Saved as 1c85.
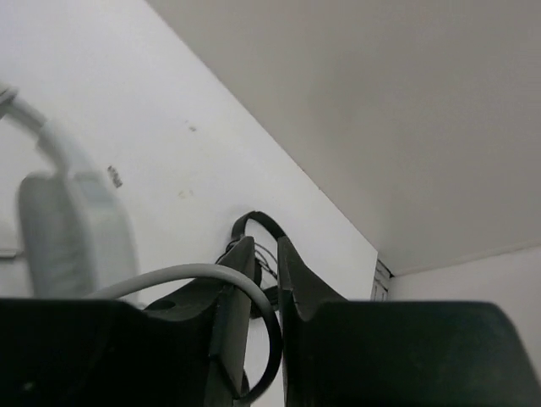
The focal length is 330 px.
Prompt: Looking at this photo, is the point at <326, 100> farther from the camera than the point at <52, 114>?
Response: Yep.

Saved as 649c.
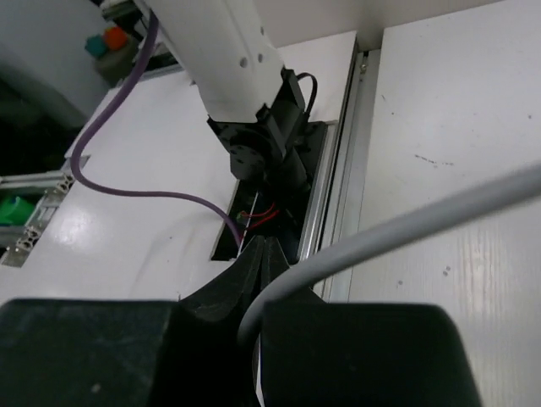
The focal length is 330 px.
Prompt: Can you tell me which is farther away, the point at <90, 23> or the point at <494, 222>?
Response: point at <90, 23>

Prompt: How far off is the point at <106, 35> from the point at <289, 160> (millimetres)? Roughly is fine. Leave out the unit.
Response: 2394

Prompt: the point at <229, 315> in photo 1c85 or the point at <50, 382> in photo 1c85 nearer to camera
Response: point at <50, 382> in photo 1c85

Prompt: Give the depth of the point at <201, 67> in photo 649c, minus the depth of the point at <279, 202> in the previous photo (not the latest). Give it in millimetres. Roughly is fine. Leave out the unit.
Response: -409

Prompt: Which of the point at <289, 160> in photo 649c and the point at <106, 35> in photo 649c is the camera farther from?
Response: point at <106, 35> in photo 649c

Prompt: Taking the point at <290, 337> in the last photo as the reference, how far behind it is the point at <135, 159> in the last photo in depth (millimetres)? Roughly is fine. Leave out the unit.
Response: 561

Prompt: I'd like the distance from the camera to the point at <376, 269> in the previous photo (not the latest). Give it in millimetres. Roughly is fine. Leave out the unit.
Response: 816

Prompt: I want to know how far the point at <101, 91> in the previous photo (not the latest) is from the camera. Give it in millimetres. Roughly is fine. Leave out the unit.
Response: 473

